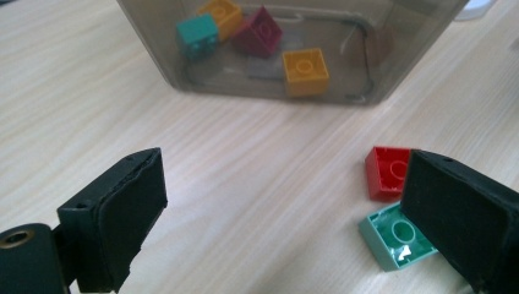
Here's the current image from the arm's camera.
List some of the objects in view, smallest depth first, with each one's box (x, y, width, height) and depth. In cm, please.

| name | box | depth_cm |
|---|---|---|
| teal toy block | [359, 202, 78, 70] | 15.2 |
| dark red toy block | [231, 7, 52, 51] | 16.7 |
| teal toy block | [176, 13, 43, 47] | 17.5 |
| red toy block | [365, 147, 46, 55] | 17.8 |
| orange toy block | [283, 49, 46, 48] | 19.2 |

